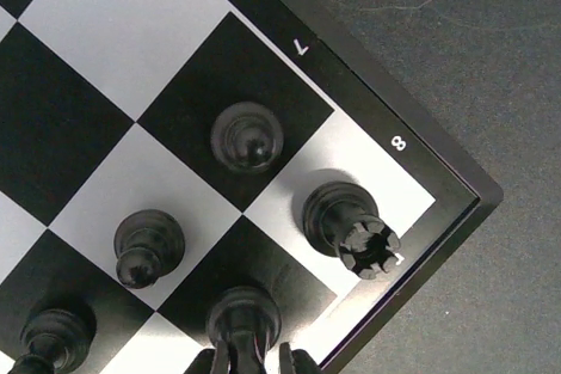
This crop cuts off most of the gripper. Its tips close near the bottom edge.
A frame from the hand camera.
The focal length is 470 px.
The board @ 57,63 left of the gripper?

yes

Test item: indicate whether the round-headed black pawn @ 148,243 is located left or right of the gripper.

left

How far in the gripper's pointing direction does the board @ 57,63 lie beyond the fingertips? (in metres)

0.030 m

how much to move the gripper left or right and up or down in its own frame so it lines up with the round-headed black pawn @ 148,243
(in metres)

left: 0.022 m; up: 0.024 m

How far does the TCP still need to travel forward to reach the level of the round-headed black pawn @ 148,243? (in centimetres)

1.1 cm

